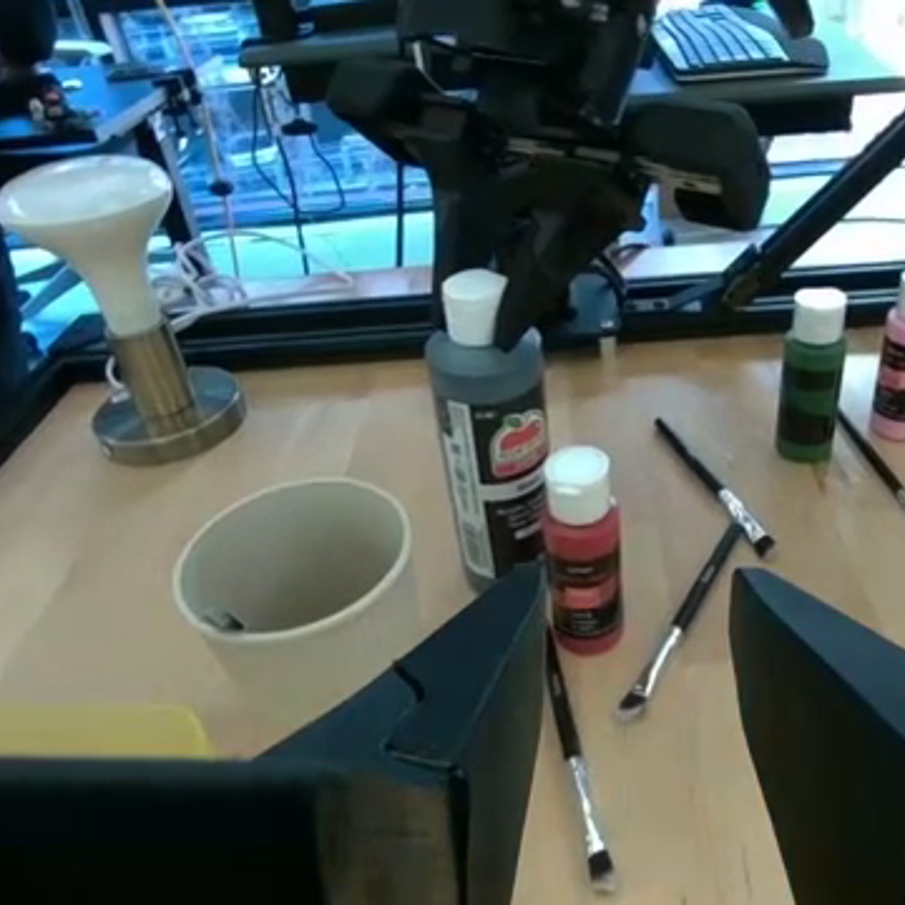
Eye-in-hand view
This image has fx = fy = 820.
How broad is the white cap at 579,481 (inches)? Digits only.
1.0
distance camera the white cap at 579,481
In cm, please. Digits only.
32.5
